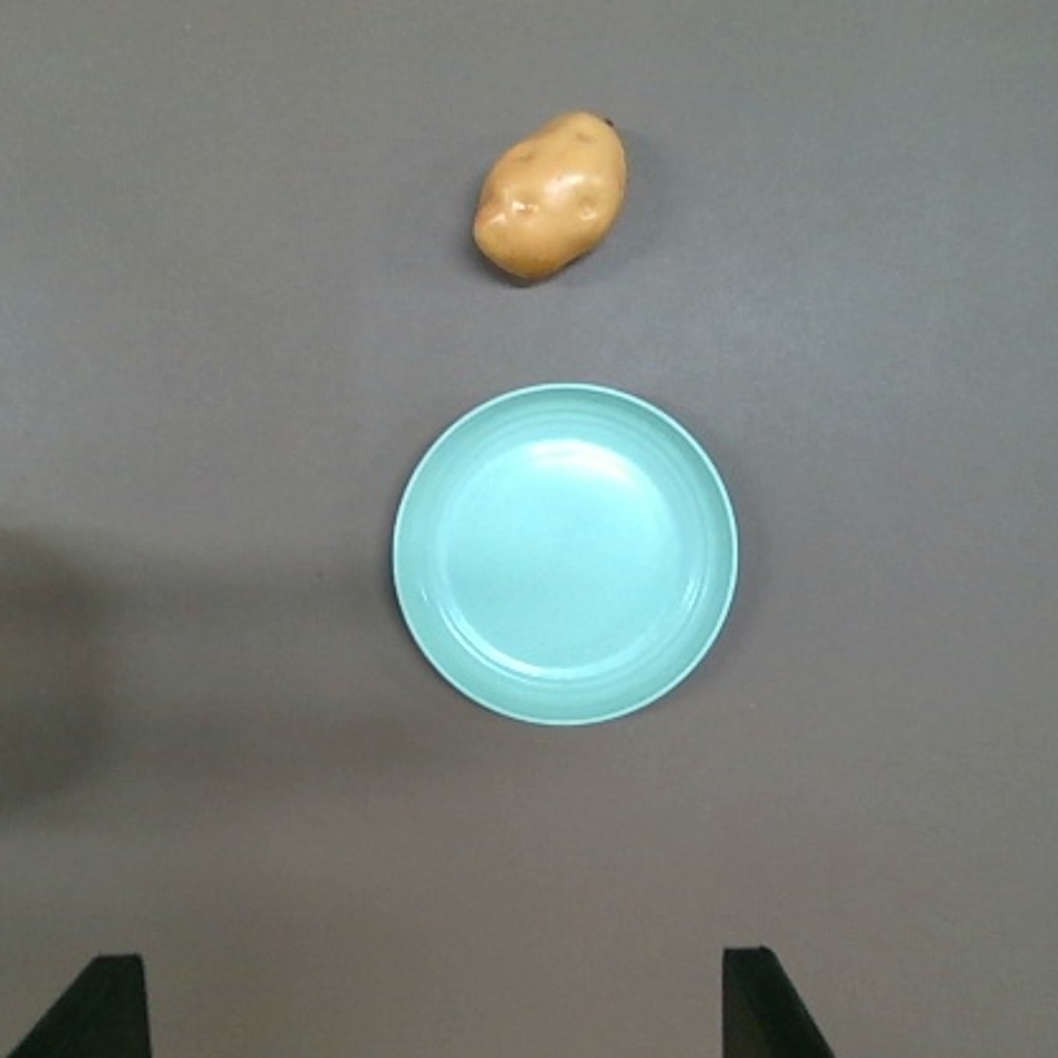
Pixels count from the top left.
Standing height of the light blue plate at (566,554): 0.020 m.
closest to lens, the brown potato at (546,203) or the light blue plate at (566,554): The brown potato.
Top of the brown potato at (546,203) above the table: 0.055 m.
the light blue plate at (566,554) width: 0.197 m.
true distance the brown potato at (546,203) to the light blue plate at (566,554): 0.194 m.
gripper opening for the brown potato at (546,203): 0.089 m.
